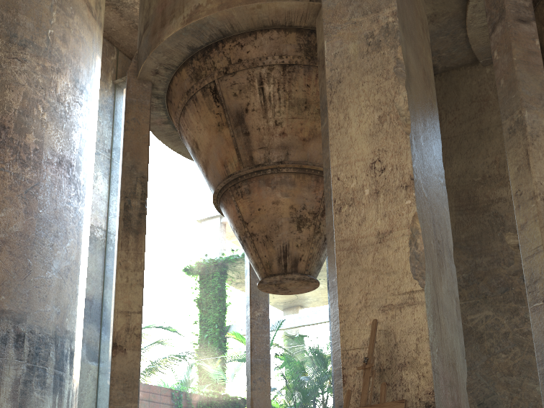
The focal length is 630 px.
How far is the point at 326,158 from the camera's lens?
22.6 ft

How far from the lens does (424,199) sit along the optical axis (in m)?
4.71

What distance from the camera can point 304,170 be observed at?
794 centimetres

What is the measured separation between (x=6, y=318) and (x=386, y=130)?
21.6 feet

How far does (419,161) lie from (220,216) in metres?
42.4

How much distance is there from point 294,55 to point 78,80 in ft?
17.7

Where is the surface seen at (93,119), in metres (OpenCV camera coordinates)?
(-3.37, -1.57, 12.34)

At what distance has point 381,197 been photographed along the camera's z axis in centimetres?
459

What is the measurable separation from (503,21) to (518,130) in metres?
1.18

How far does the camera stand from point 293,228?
312 inches

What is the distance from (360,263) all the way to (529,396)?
385 centimetres

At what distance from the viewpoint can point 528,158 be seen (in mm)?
5655

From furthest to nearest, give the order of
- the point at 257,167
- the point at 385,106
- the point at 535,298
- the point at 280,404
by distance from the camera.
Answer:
the point at 280,404, the point at 257,167, the point at 535,298, the point at 385,106

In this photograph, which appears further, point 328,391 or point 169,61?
point 328,391

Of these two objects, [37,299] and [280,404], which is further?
[280,404]

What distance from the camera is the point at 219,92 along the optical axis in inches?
321

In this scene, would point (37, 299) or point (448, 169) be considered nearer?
point (448, 169)

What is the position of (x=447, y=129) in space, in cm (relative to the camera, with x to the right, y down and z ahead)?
(231, -97, 853)

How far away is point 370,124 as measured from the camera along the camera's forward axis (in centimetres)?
487

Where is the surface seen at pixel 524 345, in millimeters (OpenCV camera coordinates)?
(2900, 1606, 7074)

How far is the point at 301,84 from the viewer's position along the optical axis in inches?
312

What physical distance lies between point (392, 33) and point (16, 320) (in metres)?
6.77

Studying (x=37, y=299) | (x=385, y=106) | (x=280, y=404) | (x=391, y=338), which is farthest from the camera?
(x=280, y=404)
